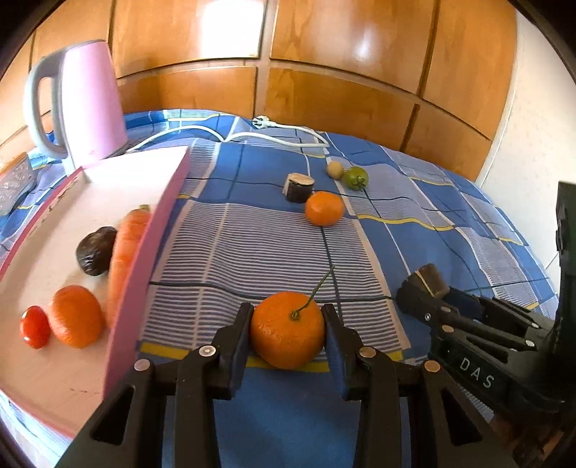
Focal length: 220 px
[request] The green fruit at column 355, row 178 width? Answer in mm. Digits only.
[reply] 32
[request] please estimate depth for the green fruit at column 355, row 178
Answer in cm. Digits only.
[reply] 26.5
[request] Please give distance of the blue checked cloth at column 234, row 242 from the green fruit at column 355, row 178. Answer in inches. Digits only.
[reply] 7.1
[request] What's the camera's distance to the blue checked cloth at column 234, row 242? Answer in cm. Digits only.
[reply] 17.6
